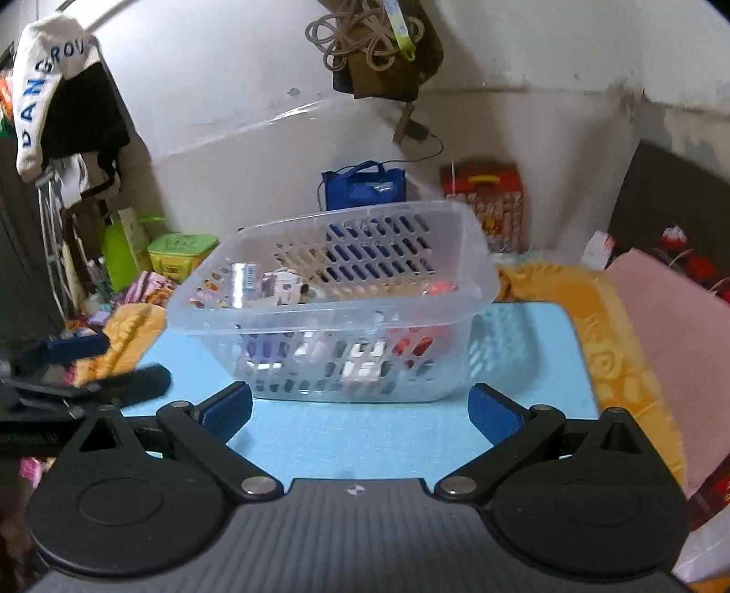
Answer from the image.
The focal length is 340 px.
From the camera's viewpoint, the closer of the spot at pixel 626,398 and the spot at pixel 350,40 is the spot at pixel 626,398.
Seen from the camera, the spot at pixel 123,275 lies at a depth of 42.1 in.
The camera's distance to the spot at pixel 387,162 comes out to 40.2 in.
In camera coordinates, the spot at pixel 285,172 has a depth of 41.8 in.
The actual distance between the spot at pixel 350,40 and the spot at pixel 626,398 is close to 37.5 in.
Along the camera's viewing axis, the spot at pixel 422,34 is 22.3 in out.
The spot at pixel 172,257 lies at roughly 43.0 in from the camera.
